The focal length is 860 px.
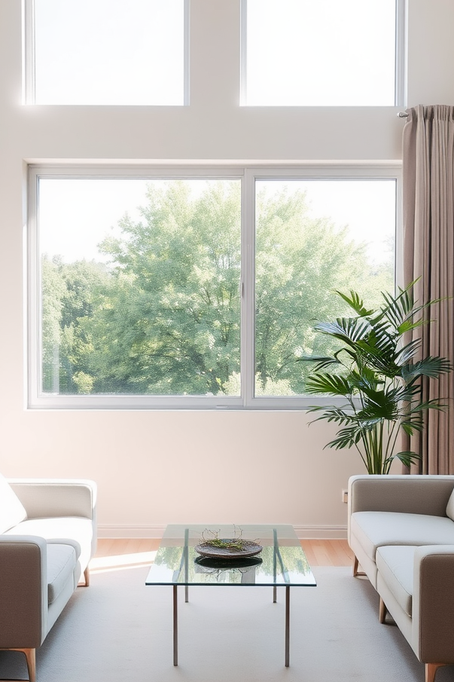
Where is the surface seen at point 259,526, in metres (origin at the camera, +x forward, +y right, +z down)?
(4.63, 0.18, 1.01)

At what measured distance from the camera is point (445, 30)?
19.4 ft

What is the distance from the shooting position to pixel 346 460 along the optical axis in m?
5.93

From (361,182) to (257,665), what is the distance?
11.9 feet

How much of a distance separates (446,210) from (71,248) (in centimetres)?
259

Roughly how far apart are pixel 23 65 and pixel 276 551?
3.80 metres

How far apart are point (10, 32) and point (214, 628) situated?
4.17 metres

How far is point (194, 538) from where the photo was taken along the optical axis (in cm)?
431

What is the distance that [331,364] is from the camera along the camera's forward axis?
572 centimetres

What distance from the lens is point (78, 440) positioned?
19.4 feet

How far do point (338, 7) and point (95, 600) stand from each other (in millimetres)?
4296

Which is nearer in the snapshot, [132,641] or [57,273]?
[132,641]

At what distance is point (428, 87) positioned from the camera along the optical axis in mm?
5910

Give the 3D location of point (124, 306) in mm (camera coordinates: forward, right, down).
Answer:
(6083, -723, -242)

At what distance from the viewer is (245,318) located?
6.05 metres

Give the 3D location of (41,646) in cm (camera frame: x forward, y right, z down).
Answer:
(384, -84, 139)

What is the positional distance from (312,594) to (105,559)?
1.42 meters

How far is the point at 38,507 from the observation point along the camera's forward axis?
478cm

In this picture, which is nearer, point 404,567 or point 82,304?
point 404,567

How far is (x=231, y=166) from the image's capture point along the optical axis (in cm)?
607

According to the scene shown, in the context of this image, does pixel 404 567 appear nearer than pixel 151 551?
Yes
